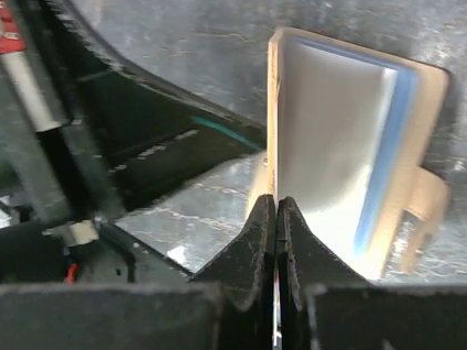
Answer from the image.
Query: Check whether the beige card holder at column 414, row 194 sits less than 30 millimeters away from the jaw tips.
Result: No.
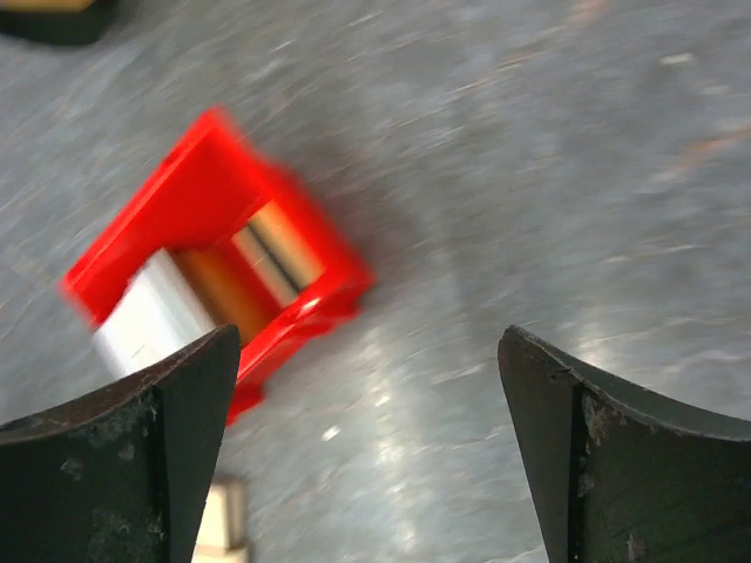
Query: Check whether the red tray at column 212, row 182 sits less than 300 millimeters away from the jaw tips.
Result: Yes.
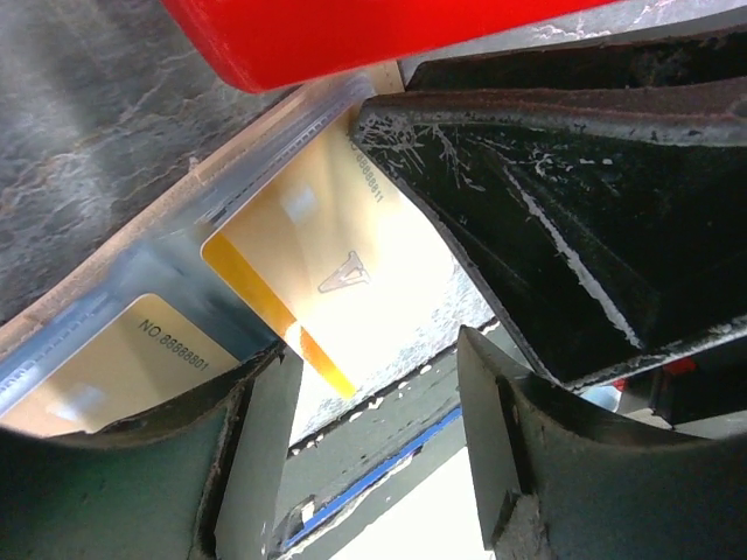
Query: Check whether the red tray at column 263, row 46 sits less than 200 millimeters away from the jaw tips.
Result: Yes.
